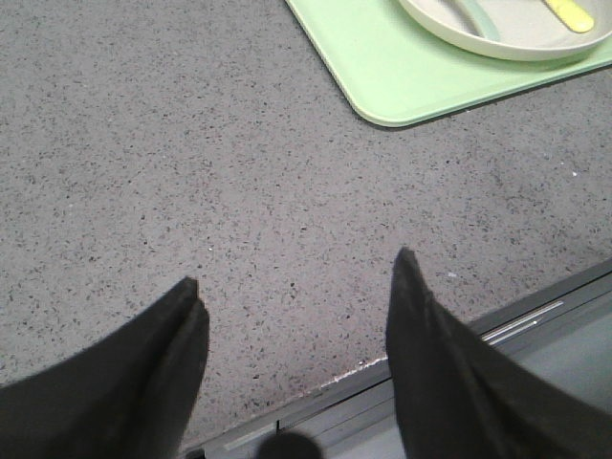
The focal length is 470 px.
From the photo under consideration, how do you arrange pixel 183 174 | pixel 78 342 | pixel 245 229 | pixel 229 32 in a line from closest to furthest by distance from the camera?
pixel 78 342 → pixel 245 229 → pixel 183 174 → pixel 229 32

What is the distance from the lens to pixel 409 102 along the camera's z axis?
1.275 ft

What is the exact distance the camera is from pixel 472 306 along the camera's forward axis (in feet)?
0.969

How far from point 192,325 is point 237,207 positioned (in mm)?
231

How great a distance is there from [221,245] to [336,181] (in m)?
0.096

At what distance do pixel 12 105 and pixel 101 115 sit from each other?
6.9 cm

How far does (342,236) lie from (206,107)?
157mm

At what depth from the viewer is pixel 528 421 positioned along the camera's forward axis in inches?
2.61

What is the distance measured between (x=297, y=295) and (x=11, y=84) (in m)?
0.291

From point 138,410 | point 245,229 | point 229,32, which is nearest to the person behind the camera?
point 138,410

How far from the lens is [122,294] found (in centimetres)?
28.9

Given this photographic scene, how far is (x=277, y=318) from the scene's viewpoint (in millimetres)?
285

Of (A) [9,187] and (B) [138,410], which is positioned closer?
(B) [138,410]

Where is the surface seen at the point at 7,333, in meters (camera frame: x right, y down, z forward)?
(-0.173, 0.072, 0.272)

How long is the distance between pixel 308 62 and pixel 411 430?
1.172ft

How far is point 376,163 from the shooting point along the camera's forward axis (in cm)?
35.5

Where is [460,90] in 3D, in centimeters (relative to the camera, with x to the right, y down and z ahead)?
(13.0, -10.0, 39.9)

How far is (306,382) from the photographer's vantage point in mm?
266

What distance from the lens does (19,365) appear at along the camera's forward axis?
10.34 inches

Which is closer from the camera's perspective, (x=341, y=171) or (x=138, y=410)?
(x=138, y=410)

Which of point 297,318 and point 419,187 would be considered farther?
point 419,187

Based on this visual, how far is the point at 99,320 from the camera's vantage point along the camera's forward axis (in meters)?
0.279

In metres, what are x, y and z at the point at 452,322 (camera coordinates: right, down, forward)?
(0.029, 0.023, 0.093)
